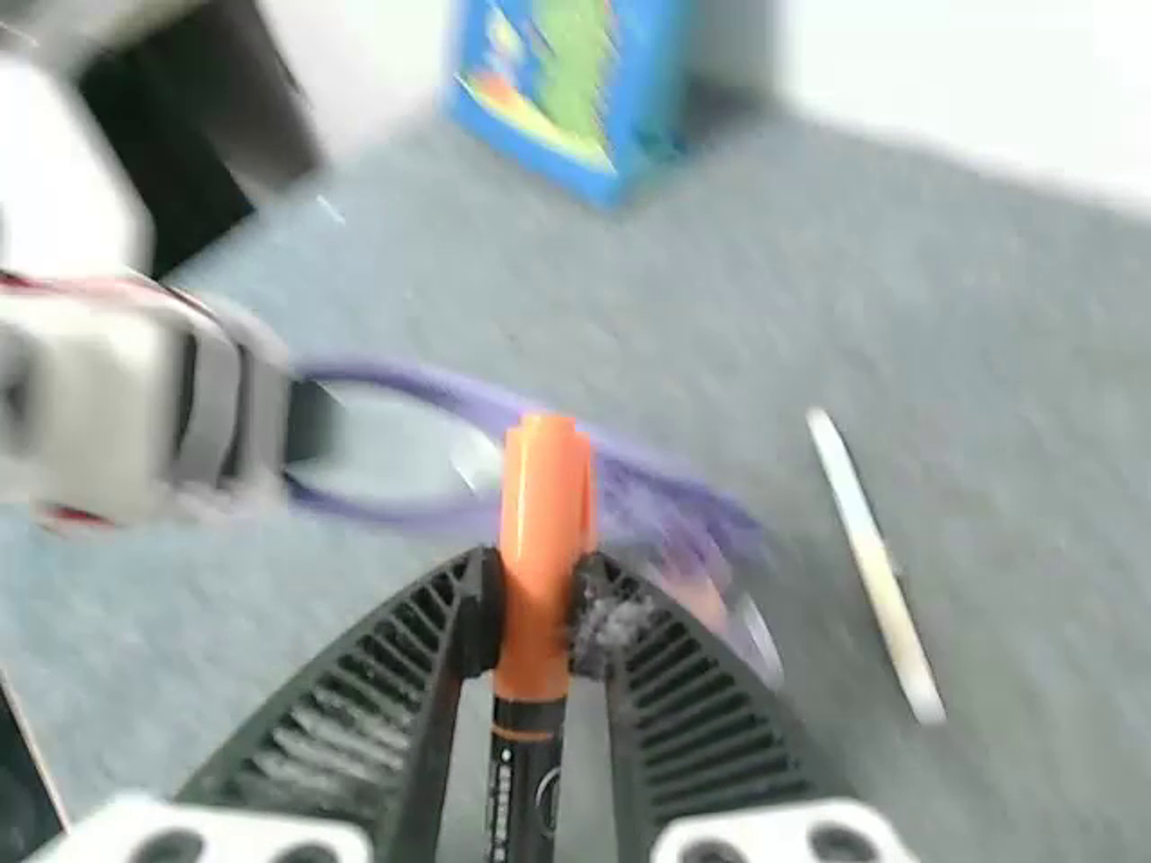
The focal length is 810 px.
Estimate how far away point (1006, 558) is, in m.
0.35
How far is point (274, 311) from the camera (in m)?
0.58
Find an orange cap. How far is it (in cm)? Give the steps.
Location: (544, 502)
Opposite edges: (542, 701), (550, 417)
Span in pixels = sqrt((550 - 542)^2 + (701 - 417)^2) = 284 px
True span ≈ 4.5 cm
Depth = focal length * true span / span in pixels = 810 * 4.5 / 284 = 12.8 cm
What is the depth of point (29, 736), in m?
0.41
